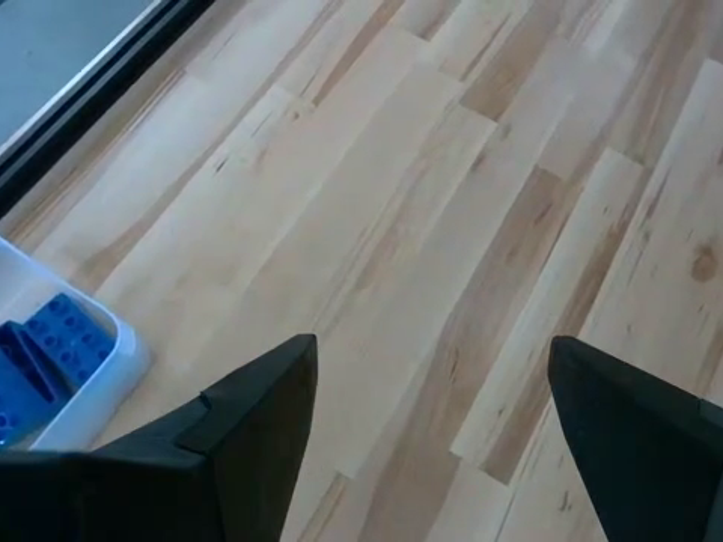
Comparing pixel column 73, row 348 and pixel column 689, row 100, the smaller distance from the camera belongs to pixel column 73, row 348.
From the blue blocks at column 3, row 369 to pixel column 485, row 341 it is 30.4 cm.
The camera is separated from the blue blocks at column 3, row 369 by 30.7 cm.
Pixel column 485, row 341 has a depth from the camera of 33.9 cm.
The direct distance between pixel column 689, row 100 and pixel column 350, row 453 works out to 41.1 cm.
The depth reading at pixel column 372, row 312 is 34.7 cm.
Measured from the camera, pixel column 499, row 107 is 40.6 cm away.
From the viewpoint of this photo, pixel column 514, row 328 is 34.2 cm away.
